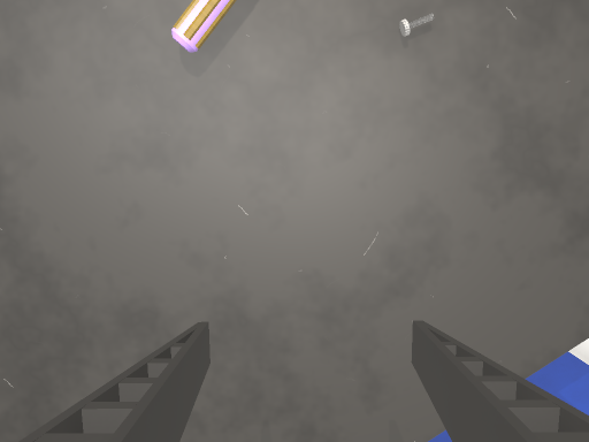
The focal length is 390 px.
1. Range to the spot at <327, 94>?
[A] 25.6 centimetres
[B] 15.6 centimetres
[A]
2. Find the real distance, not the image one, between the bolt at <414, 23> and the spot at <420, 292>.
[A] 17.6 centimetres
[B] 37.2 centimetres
[A]
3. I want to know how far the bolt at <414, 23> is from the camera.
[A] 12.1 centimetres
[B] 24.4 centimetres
[B]
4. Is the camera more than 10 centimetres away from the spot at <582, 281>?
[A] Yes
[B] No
[A]
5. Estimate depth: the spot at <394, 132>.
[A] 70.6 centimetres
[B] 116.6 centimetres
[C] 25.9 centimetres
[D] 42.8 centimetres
[C]
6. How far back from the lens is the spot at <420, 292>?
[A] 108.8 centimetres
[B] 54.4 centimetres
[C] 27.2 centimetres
[C]
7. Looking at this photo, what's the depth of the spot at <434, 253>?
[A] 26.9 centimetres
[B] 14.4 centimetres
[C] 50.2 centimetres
[A]
